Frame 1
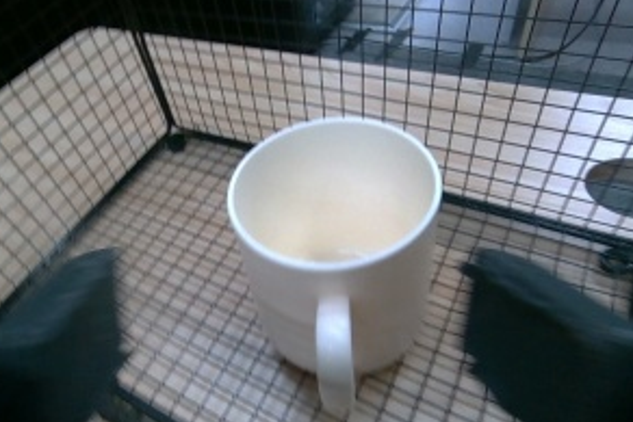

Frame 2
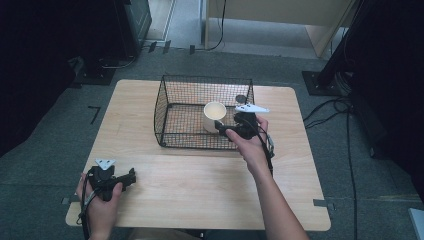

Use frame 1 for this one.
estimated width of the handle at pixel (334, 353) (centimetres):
1.1
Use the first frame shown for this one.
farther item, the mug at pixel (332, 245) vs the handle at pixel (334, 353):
mug
